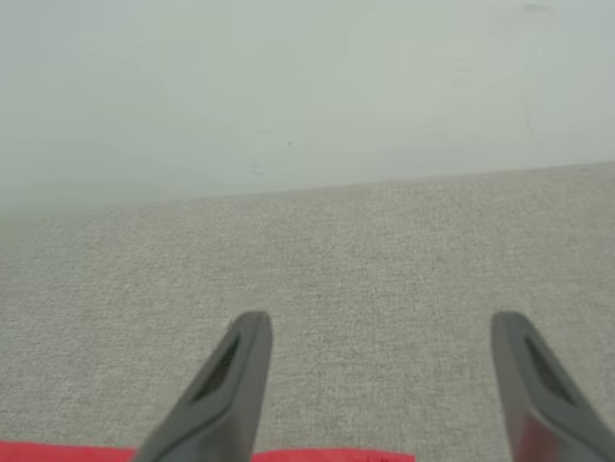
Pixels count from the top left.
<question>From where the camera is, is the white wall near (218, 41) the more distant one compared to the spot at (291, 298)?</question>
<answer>yes</answer>
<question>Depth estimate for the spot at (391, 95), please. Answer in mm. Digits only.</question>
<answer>533</answer>
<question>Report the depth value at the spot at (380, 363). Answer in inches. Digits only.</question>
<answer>9.6</answer>
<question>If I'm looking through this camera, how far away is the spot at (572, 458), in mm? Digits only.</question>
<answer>69</answer>
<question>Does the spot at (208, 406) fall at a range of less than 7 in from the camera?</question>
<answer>yes</answer>
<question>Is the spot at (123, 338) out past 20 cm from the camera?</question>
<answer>yes</answer>
